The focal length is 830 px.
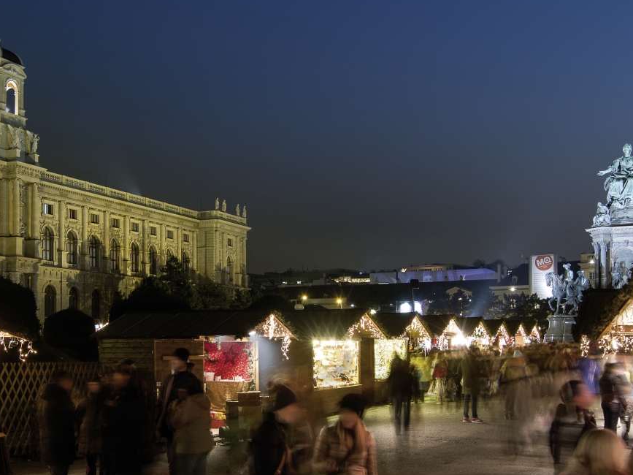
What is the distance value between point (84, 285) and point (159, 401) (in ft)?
213

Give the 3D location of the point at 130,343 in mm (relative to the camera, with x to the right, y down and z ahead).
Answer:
(-4213, 2386, 18294)

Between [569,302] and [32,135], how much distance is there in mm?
46679

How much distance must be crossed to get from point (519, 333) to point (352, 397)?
37.9m

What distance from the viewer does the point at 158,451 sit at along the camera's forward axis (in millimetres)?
14628

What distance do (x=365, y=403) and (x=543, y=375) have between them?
9.85 metres

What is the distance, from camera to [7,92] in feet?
240

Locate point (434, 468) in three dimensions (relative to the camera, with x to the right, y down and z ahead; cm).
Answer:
(173, 344, 1227)

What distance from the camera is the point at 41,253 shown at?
68398 mm

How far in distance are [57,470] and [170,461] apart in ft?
4.93

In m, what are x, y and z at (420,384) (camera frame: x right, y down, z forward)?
(2.78, 4.04, 22.82)

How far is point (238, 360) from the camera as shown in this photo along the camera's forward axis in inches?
747

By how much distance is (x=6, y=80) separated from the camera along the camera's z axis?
7265 cm

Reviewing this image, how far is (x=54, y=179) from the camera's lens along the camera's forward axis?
71.3m

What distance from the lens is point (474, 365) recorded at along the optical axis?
1959 centimetres

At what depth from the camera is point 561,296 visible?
82192 millimetres

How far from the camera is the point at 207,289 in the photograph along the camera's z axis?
73504 millimetres

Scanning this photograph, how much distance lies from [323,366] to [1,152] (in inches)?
2134
